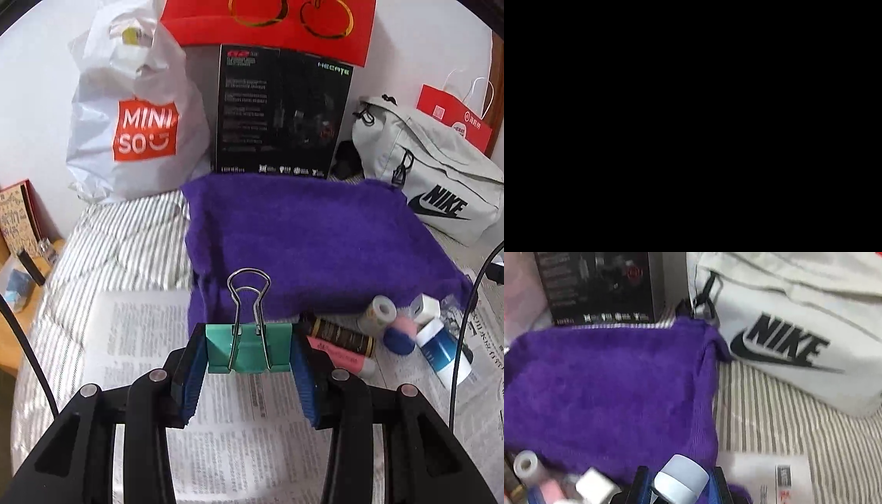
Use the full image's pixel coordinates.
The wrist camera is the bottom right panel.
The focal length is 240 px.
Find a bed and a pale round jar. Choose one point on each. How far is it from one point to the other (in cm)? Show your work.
Bed: at (850, 459), depth ≈ 21.0 cm
Pale round jar: at (681, 483), depth ≈ 10.5 cm
Gap across the image ≈ 18.6 cm
Depth gap = 21.0 - 10.5 = 10.5 cm
Straight-line distance = sqrt(gap across the image^2 + depth gap^2) = sqrt(18.6^2 + 10.5^2) = 21.4 cm
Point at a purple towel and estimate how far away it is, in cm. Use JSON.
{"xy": [605, 397], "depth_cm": 27.5}
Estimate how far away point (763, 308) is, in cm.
23.1
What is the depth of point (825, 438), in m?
0.23
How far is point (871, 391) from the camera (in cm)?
20.3
